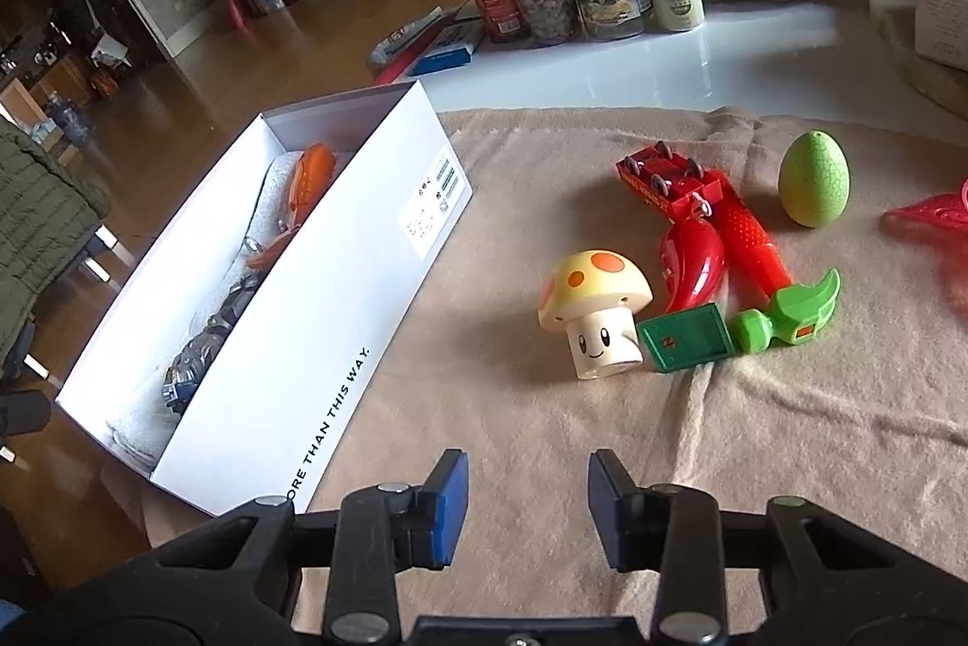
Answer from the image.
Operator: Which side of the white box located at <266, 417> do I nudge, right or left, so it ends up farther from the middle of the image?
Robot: right
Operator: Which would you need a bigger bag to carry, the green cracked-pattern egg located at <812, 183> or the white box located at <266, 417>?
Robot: the white box
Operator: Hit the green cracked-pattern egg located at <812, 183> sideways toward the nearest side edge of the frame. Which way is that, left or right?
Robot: right
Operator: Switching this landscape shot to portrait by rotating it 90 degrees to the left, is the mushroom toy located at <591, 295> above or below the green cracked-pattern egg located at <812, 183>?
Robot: below
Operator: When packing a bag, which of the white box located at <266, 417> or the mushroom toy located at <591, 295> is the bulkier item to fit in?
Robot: the white box
